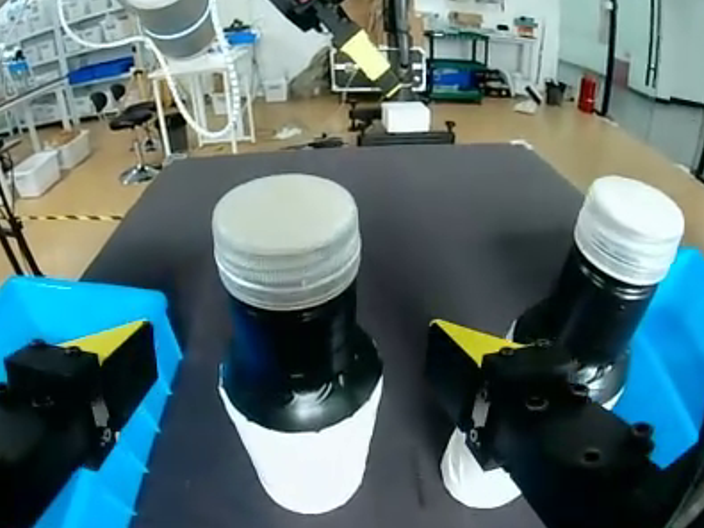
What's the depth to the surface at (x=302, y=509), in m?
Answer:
0.19 meters
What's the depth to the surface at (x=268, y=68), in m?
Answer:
3.68 meters
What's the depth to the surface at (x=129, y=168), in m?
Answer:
2.33 meters
